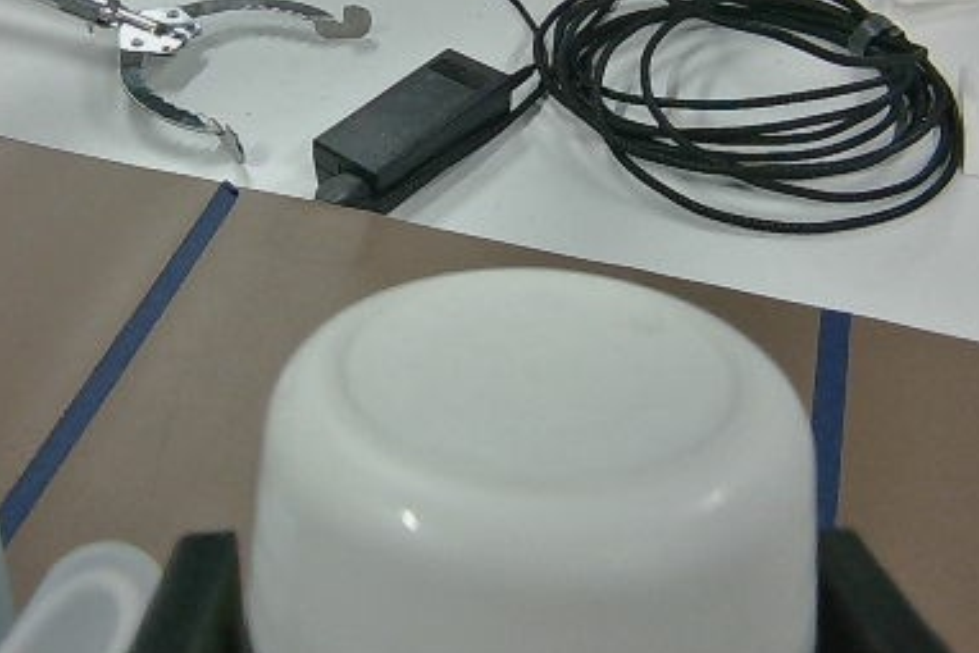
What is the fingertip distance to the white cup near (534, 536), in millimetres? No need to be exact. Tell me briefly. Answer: 62 millimetres.
